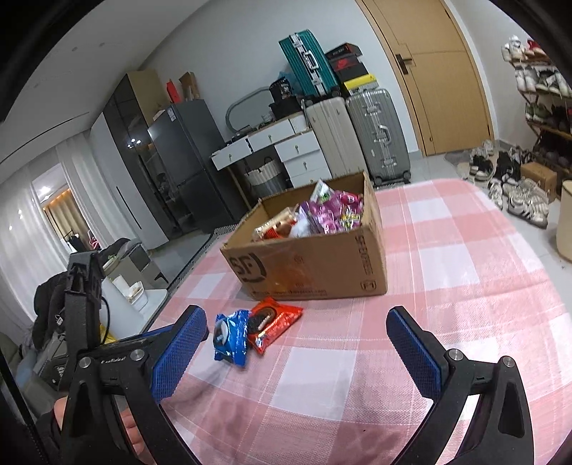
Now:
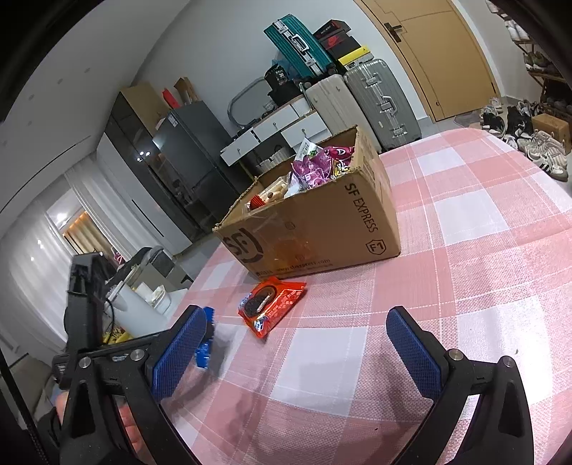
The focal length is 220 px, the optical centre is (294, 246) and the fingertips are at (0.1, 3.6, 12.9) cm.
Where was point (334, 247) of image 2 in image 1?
[333, 281]
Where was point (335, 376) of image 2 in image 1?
[328, 389]
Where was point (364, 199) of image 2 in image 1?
[367, 249]
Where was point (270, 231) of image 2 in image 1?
[278, 260]
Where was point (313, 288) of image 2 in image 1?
[308, 312]
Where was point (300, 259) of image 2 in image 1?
[299, 286]
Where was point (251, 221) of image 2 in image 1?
[262, 249]
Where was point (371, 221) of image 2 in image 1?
[369, 266]
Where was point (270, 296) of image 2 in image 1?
[269, 316]
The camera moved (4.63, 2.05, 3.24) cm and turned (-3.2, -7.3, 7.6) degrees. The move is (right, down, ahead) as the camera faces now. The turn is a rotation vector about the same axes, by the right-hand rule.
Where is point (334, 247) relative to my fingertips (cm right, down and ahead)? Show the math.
Match in image 1: (333, 281)
Lens distortion: small
Without the rotation = (333, 281) rotated by (3.2, 7.3, -7.6) degrees = (366, 262)
Parallax in x = 366 - 334 = 32 px
Pixels from centre = 366 - 294 = 72 px
Depth = (focal length * move right - pixels from centre * move ahead) / parallax = (220 * 4.63 - 72 * 3.24) / 32 = (1018.6 - 233.28) / 32 = 785.32 / 32 = 24.5 cm
Right of the camera = (x - centre x) * depth / focal length = (334 - 294) * 24.5 / 220 = 4.5 cm
Down from the camera = (y - centre y) * depth / focal length = (247 - 246) * 24.5 / 220 = 0.1 cm
From the fingertips = (right, down, depth) - fingertips = (4.5, 0.1, 24.5) - (0.1, 3.6, 12.9) = (4.4, -3.5, 11.6) cm
Would closing now pinch that exact spot? no
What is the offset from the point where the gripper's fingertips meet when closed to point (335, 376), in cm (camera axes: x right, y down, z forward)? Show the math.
Match in image 1: (328, 389)
Lens distortion: too large to triangulate
Depth by eye ≈ 16.9 cm
Right of the camera ≈ 3.6 cm
Down from the camera ≈ 11.7 cm
From the fingertips = (right, down, depth) - fingertips = (3.6, 11.7, 16.9) - (0.1, 3.6, 12.9) = (3.5, 8.1, 4.0) cm
Would closing now pinch that exact spot? no
